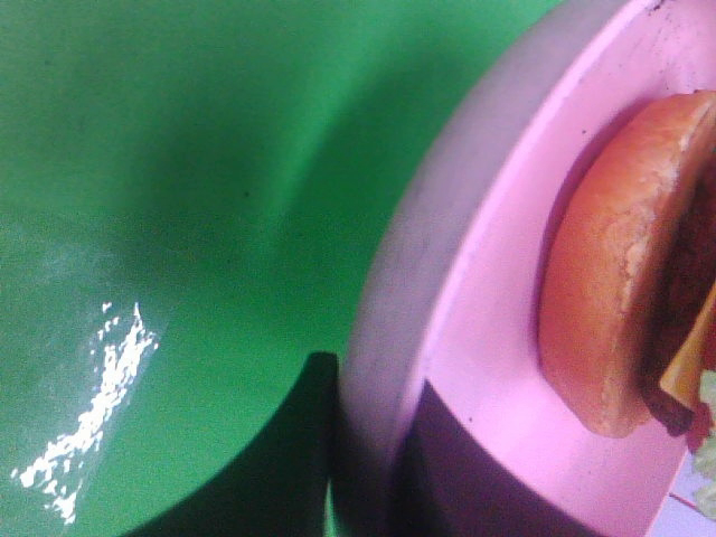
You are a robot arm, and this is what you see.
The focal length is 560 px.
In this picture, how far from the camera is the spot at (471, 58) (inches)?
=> about 8.2 inches
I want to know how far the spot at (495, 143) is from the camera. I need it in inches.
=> about 3.4 inches
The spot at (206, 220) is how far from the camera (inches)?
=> about 6.6 inches
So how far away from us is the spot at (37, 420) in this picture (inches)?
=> about 6.0 inches
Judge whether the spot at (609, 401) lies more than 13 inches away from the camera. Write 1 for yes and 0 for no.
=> 0
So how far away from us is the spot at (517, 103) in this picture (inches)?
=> about 3.4 inches
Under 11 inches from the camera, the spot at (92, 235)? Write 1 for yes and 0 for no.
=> 1
